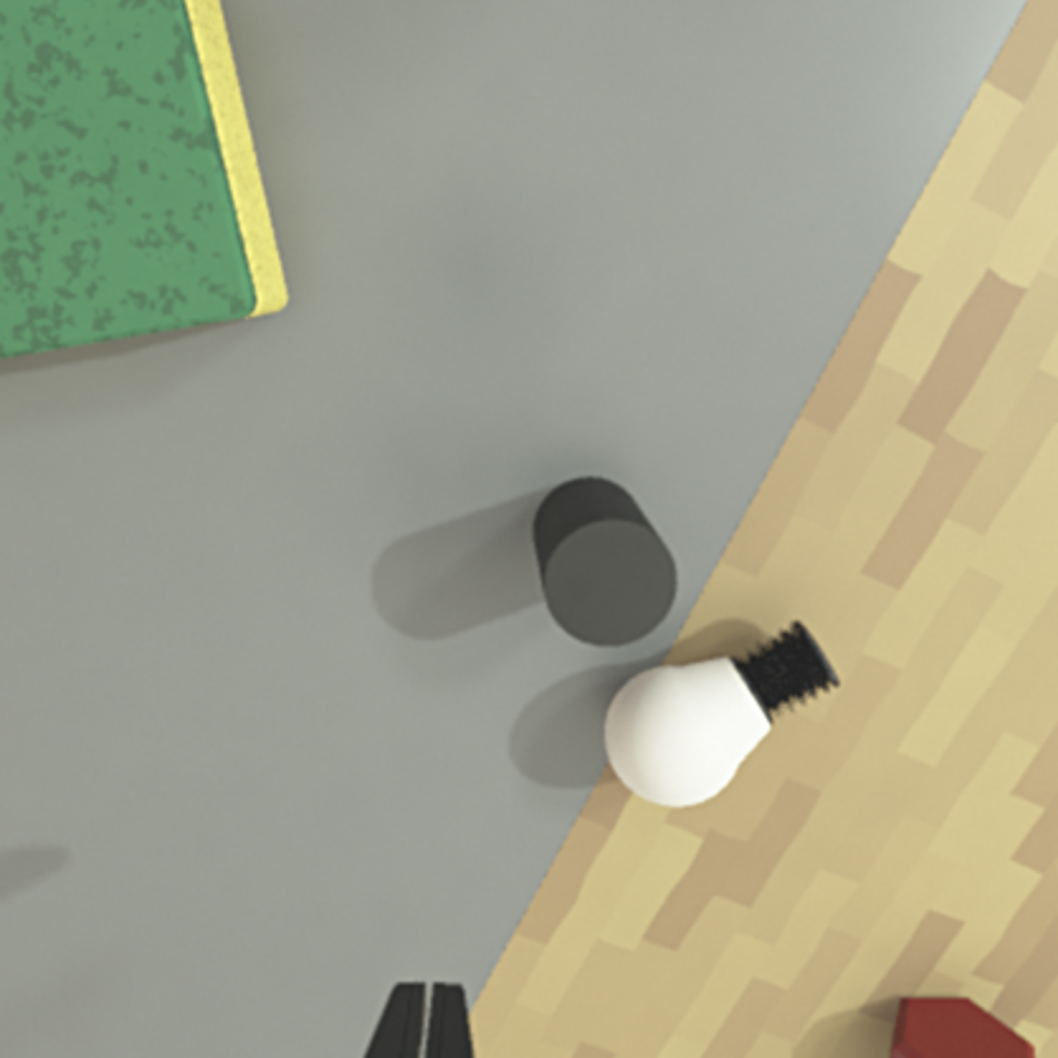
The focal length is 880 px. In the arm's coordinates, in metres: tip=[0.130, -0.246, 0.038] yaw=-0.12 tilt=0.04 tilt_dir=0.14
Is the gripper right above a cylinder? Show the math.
Cylinder: at (601, 563)
Where the gripper would land: (450, 702)
Offset right in the image ≈ 0.028 m
Offset up in the image ≈ 0.045 m
Image right, in the arm's axes = (cos(yaw), sin(yaw)) = (cos(-0.12), sin(-0.12)) = (0.993, -0.120)
Image up, in the arm's axes = (-sin(yaw), cos(yaw)) = (0.120, 0.993)
Move = offset right · image right + offset up · image up = 0.028 · (0.993, -0.120) + 0.045 · (0.120, 0.993) = (0.033, 0.041) m
Target = tip + move = (0.130, -0.246) + (0.033, 0.041) = (0.163, -0.205) m
Length of the move = √(0.033² + 0.041²) = 0.053 m
Lined up (within 0.02 m)? 0.053 ≥ 0.02, so no
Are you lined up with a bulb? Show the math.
Bulb: at (707, 715)
Where the gripper would land: (450, 702)
Offset right in the image ≈ 0.052 m
Offset up in the image ≈ 0.009 m
Image right, in the arm's axes = (cos(yaw), sin(yaw)) = (cos(-0.12), sin(-0.12)) = (0.993, -0.120)
Image up, in the arm's axes = (-sin(yaw), cos(yaw)) = (0.120, 0.993)
Move = offset right · image right + offset up · image up = 0.052 · (0.993, -0.120) + 0.009 · (0.120, 0.993) = (0.053, 0.003) m
Target = tip + move = (0.130, -0.246) + (0.053, 0.003) = (0.183, -0.243) m
Length of the move = √(0.053² + 0.003²) = 0.053 m
Lined up (within 0.02 m)? 0.053 ≥ 0.02, so no
